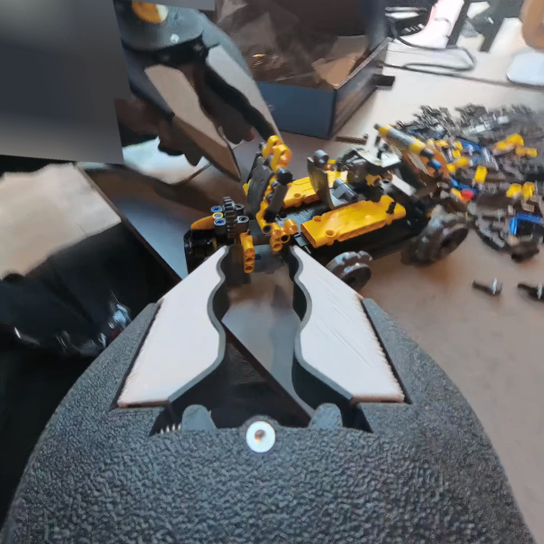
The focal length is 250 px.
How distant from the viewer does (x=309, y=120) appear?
0.339 metres

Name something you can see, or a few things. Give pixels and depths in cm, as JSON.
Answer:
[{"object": "open dark-blue cardboard box", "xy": [313, 103], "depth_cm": 32.3}, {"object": "yellow beam", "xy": [247, 254], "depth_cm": 16.7}]

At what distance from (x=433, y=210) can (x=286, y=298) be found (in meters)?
0.130

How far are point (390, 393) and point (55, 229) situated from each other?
1.763m

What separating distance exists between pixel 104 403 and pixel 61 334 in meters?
0.221

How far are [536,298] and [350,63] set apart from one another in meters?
0.339

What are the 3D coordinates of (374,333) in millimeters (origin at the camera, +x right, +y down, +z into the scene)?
(33, 20, 82)

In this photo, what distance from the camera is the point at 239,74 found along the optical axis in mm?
214

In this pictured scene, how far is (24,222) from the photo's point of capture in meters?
1.380

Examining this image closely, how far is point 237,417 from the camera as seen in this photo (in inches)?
7.52

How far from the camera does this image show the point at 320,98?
31.5 centimetres

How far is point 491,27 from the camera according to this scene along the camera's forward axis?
129.9cm

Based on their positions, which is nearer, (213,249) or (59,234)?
(213,249)

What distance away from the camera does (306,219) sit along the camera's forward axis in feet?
0.597

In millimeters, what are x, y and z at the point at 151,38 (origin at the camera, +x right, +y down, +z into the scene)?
(-90, -175, 188)

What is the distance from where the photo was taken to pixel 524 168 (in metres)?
0.262

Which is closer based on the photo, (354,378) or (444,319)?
(354,378)

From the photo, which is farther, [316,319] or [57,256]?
[57,256]
